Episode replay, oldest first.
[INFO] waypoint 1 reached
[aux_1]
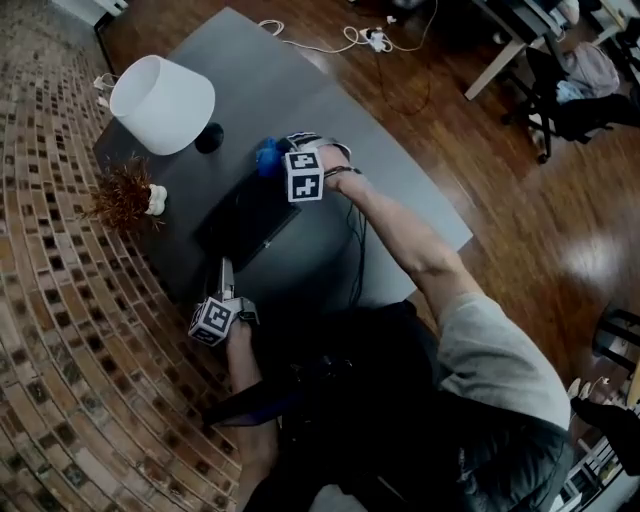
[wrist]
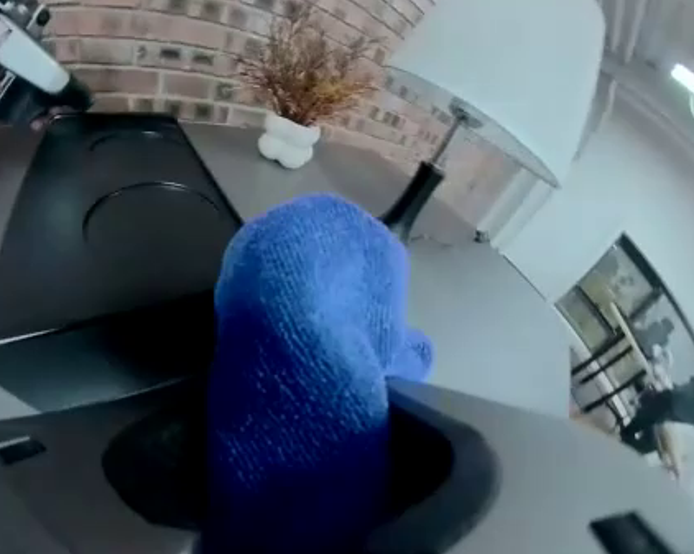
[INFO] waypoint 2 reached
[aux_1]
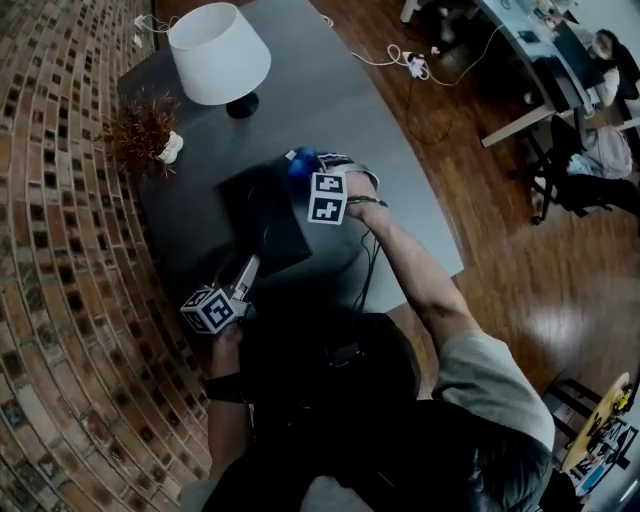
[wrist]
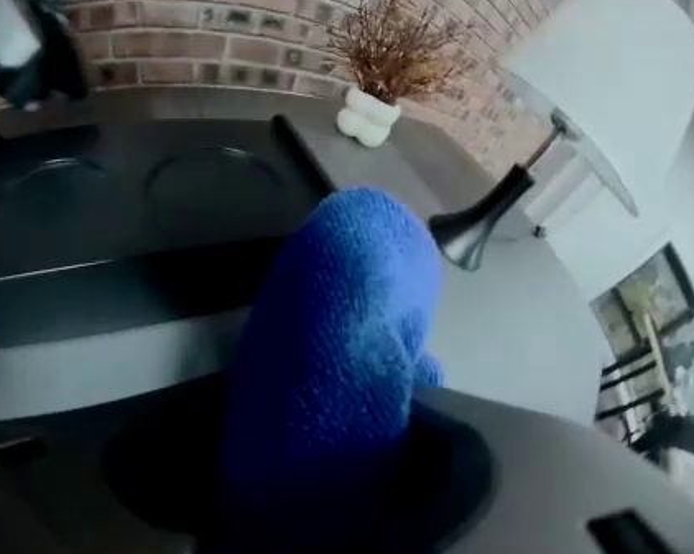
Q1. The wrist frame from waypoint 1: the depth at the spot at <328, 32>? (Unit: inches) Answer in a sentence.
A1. The distance from the camera to the spot at <328, 32> is 18.9 inches.

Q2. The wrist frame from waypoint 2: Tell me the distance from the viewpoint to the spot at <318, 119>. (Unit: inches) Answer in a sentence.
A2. The spot at <318, 119> has a depth from the camera of 15.6 inches.

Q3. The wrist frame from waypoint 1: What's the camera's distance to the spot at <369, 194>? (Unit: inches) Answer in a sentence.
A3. The spot at <369, 194> appears at a camera distance of 19.0 inches.

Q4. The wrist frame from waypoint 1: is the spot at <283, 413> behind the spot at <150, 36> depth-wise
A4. no

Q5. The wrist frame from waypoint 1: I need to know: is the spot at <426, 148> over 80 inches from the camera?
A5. no

